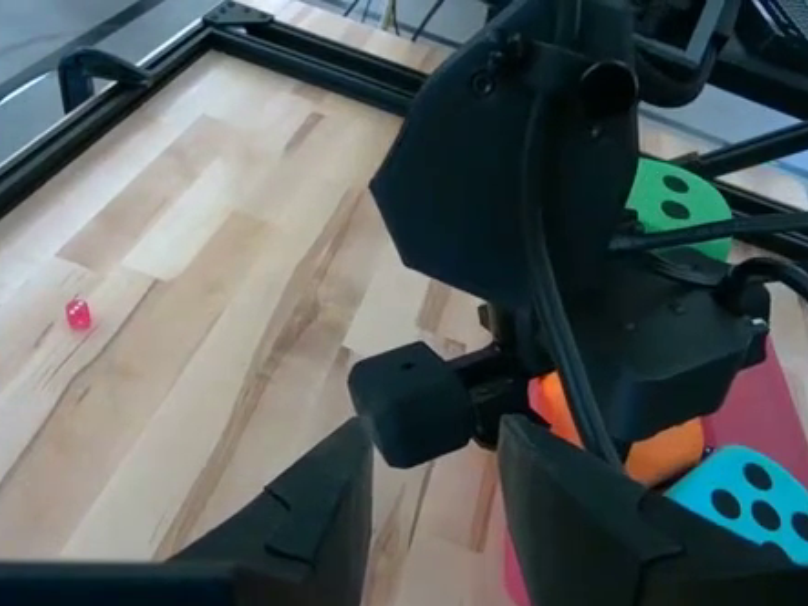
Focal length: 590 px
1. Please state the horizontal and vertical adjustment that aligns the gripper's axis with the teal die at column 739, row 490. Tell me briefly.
18.4 centimeters to the right and 13.6 centimeters down, roughly.
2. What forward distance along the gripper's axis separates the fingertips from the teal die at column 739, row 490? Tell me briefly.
17.9 centimeters along the approach axis.
